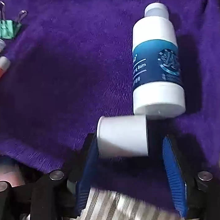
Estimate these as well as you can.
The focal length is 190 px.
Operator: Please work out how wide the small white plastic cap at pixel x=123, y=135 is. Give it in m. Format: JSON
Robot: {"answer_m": 0.033}
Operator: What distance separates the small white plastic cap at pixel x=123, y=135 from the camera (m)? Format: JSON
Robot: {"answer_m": 0.116}
